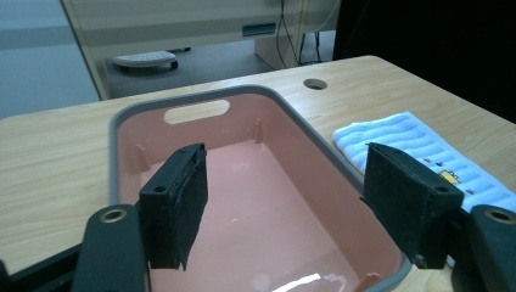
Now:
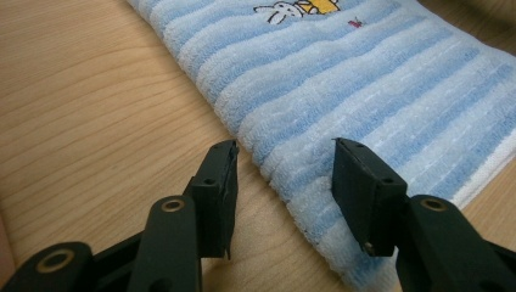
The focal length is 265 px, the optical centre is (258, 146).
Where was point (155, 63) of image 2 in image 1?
hidden
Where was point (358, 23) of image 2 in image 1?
[471, 193]
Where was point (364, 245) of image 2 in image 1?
on the gripper
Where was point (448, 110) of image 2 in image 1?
out of view
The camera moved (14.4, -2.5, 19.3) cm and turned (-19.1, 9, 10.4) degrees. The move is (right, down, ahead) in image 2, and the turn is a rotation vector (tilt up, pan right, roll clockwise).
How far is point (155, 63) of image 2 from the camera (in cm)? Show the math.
Match in image 1: hidden, so can't triangulate
Depth ~ 14.9 cm
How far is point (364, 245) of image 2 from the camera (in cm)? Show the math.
Match in image 1: it moves with the camera, so can't triangulate
Depth ~ 7.5 cm
